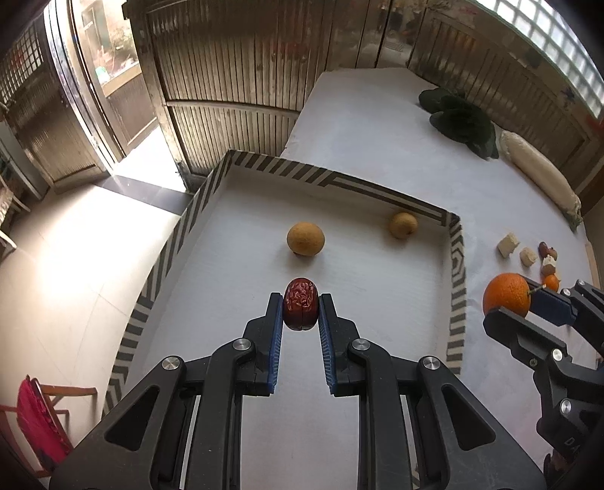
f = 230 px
Operator: With view-space z negative in front of the camera, would the round tan fruit at (305, 237) or the wrinkled red date have a z of greater magnitude? Pick the round tan fruit at (305, 237) or the wrinkled red date.
(A) the wrinkled red date (B) the round tan fruit
Robot: (B) the round tan fruit
Operator: If something moved straight from the lens to each object at the same pace, which trip, to the round tan fruit at (305, 237) or the wrinkled red date, would be slower?
(A) the wrinkled red date (B) the round tan fruit
Robot: (B) the round tan fruit
